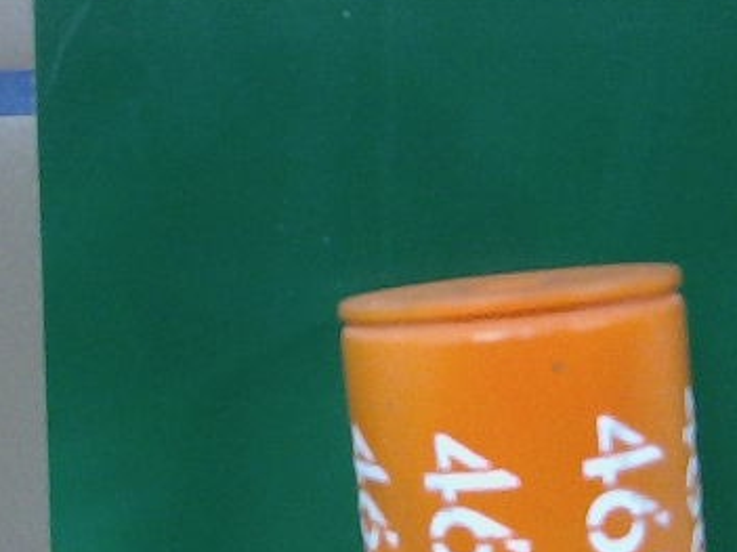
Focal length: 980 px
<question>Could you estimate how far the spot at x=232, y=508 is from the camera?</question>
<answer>It's 15.1 cm away.</answer>
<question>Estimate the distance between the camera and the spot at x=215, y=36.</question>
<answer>About 14.7 cm from the camera.</answer>
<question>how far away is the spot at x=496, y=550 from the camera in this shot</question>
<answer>I'd say 11.7 cm.</answer>
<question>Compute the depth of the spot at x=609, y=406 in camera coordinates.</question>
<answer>That's 12.1 cm.</answer>
